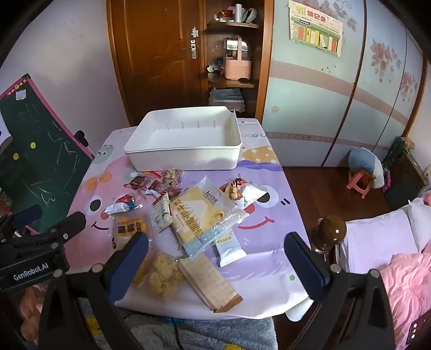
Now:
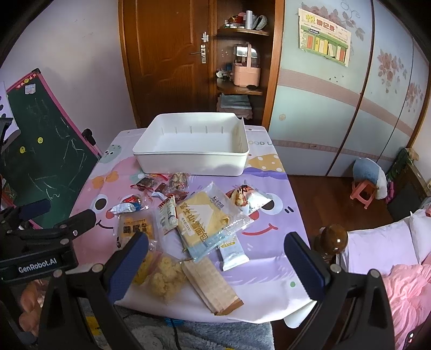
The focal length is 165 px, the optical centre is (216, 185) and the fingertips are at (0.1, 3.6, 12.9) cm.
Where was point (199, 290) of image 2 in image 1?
[197, 288]
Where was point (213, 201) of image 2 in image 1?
[207, 196]
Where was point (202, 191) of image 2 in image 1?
[195, 186]
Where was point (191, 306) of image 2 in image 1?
[189, 304]
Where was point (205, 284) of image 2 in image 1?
[202, 281]
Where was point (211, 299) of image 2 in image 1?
[209, 296]
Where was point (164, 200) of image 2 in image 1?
[158, 197]
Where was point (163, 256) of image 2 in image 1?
[159, 254]
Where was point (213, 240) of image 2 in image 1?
[208, 236]
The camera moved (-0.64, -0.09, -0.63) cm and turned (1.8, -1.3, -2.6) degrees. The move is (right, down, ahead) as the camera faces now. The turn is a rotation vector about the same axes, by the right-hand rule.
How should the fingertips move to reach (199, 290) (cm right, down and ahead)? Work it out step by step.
Same point in image 1: (197, 288)
Lens distortion: too large to triangulate
Depth by eye ≈ 24.4 cm
Right of the camera ≈ -2.9 cm
Down from the camera ≈ 18.4 cm
From the fingertips = (right, down, depth) - fingertips = (-2.9, 18.4, 24.4) - (0.1, 3.6, 12.9) = (-3.0, 14.8, 11.5) cm
Would closing now pinch that exact spot? no
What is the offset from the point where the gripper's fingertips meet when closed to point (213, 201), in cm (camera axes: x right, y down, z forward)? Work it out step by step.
Same point in image 1: (207, 196)
Lens distortion: small
Without the rotation = (207, 196) rotated by (-1.8, 1.3, 2.6) degrees = (210, 201)
Disparity in x = 210 - 213 = -3 px, too small to triangulate
Depth by eye ≈ 34.5 cm
Right of the camera = (x - centre x) · depth / focal length = (213 - 216) · 34.5 / 165 = -0.6 cm
Down from the camera = (y - centre y) · depth / focal length = (201 - 185) · 34.5 / 165 = 3.3 cm
From the fingertips = (right, down, depth) - fingertips = (-0.6, 3.3, 34.5) - (0.1, 3.6, 12.9) = (-0.7, -0.3, 21.6) cm
Would closing now pinch that exact spot? no
